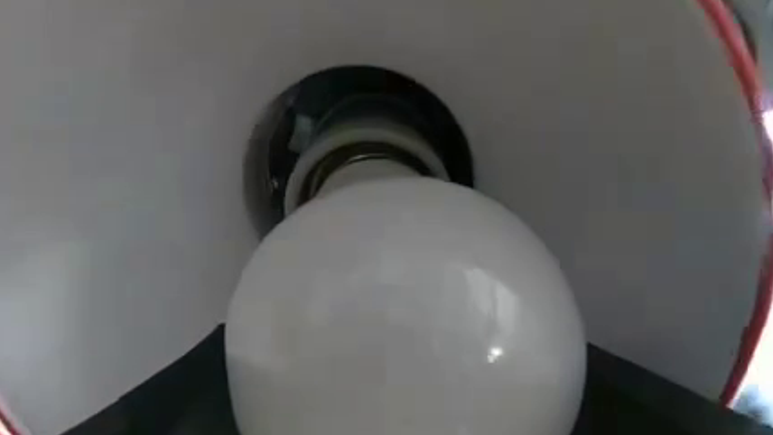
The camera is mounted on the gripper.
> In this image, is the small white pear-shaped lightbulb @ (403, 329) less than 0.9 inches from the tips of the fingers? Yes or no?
no
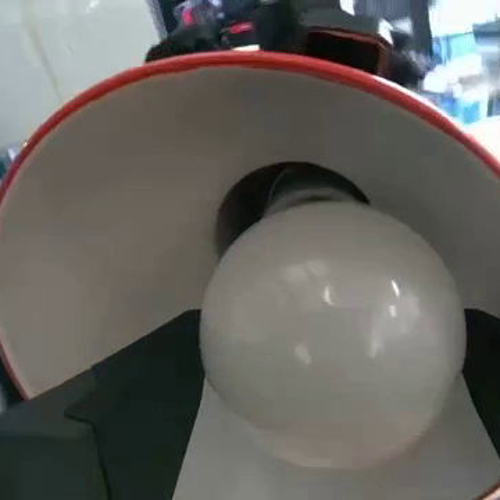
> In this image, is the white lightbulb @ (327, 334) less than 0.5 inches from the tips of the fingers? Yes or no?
no
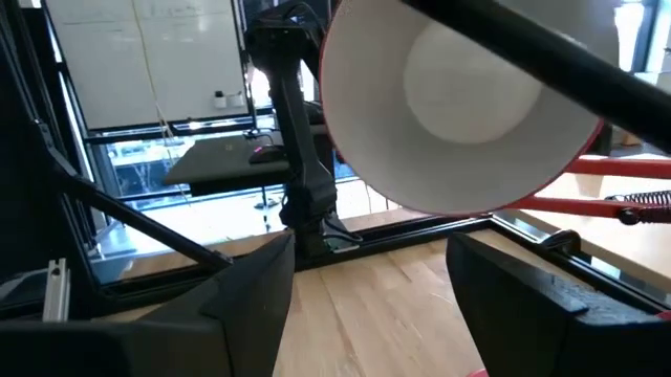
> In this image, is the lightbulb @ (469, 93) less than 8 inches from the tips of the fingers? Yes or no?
yes
